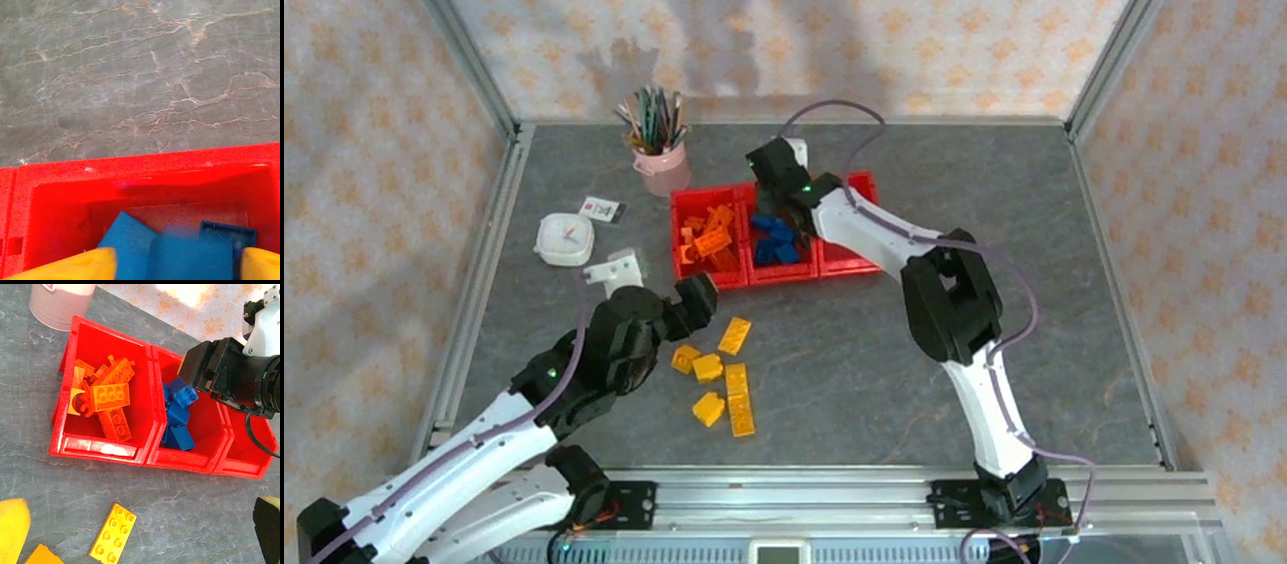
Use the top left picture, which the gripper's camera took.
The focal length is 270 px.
**Question:** Looking down the gripper's axis, how far ahead of the tips is the blurred blue brick at (189, 272) (centimeters)?
**Answer:** 0.8cm

**Question:** Compute the x-y correction (end-effector frame, no approach) needed to point the gripper at the blurred blue brick at (189, 272). Answer in centimeters.
**Answer:** 0.4cm to the right, 1.4cm down

